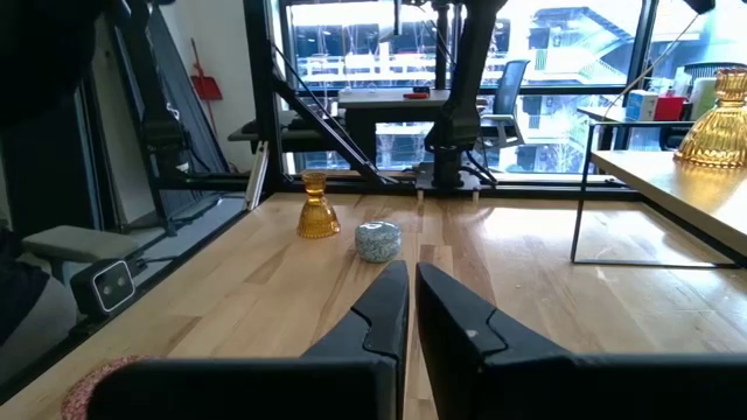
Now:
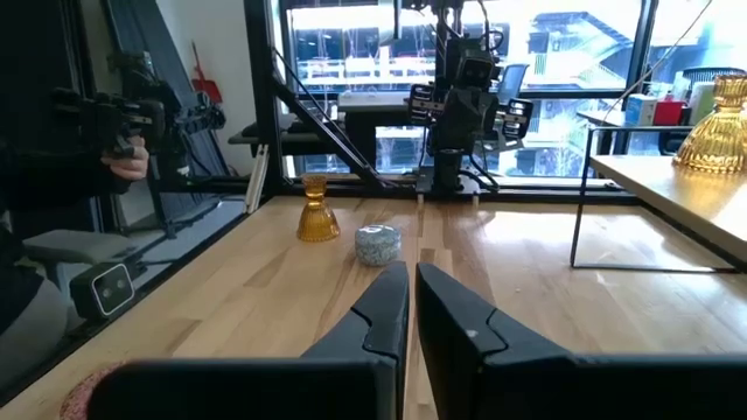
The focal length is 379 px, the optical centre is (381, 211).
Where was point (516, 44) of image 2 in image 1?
[517, 40]
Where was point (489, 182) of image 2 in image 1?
[489, 178]
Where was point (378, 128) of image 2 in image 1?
[379, 125]
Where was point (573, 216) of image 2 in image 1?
[574, 212]
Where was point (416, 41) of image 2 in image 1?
[416, 37]
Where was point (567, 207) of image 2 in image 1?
[568, 202]
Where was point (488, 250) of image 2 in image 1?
[488, 246]
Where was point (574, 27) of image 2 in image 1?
[575, 22]
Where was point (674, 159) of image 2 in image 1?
[675, 154]
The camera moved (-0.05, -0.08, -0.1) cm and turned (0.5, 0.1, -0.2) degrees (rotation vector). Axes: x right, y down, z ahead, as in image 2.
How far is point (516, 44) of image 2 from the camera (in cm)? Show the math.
Same point in image 1: (517, 40)
Lens distortion: small
With the camera's turn undone = (517, 40) rotated by (-0.5, -0.1, 0.2) degrees = (516, 45)
Parallax in y = 45 - 44 = 1 px, too small to triangulate
Estimated depth: about 339.8 cm
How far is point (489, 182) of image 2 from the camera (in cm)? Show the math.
Same point in image 1: (489, 178)
Lens distortion: small
With the camera's turn undone = (489, 178) rotated by (-0.5, -0.1, 0.2) degrees = (488, 182)
Parallax in x = 488 - 489 = -1 px, too small to triangulate
Estimated depth: about 77.2 cm
